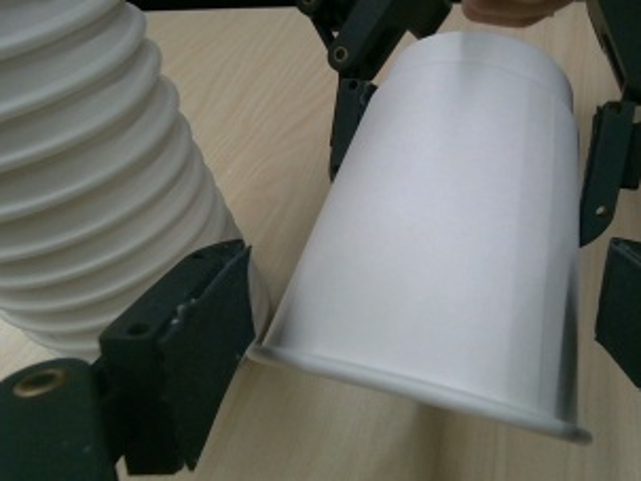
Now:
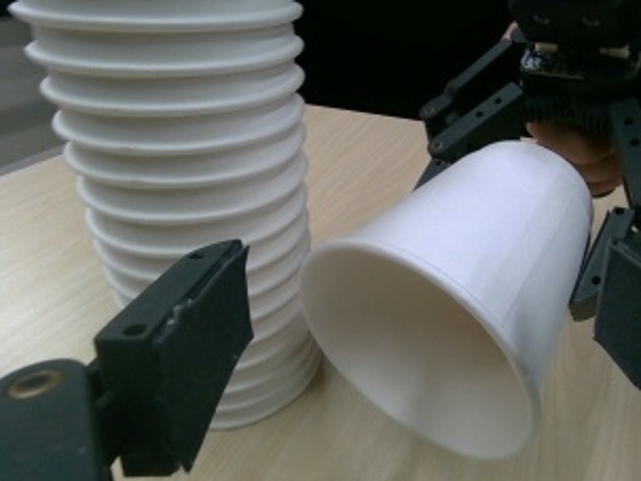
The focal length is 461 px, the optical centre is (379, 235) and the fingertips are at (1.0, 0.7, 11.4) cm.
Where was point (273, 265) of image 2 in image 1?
[178, 222]
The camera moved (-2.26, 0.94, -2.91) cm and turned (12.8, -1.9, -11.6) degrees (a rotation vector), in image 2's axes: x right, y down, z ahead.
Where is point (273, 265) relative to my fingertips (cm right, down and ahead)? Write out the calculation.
Same point in image 1: (178, 222)
Lens distortion: small
Corrected for the turn = (178, 222) rotated by (-12.8, 1.9, 11.6) degrees = (190, 286)
Shift in x = 190 - 273 = -83 px
Pixels from centre = 190 - 379 = -189 px
Depth = (focal length * move right - pixels from centre * move ahead) / shift = (461 * (-2.26) - (-189) * (-2.91)) / (-83) = (-1041.86 - 549.99) / (-83) = -1591.85 / (-83) = 19.2 cm
Right of the camera = (x - centre x) * depth / focal length = (273 - 379) * 19.2 / 461 = -4.4 cm
Down from the camera = (y - centre y) * depth / focal length = (265 - 235) * 19.2 / 461 = 1.2 cm
Offset = (right, down, depth) - fingertips = (-4.4, 1.2, 19.2) - (1.0, 0.7, 11.4) = (-5.4, 0.5, 7.8) cm
Is that point where the fingertips would close? no
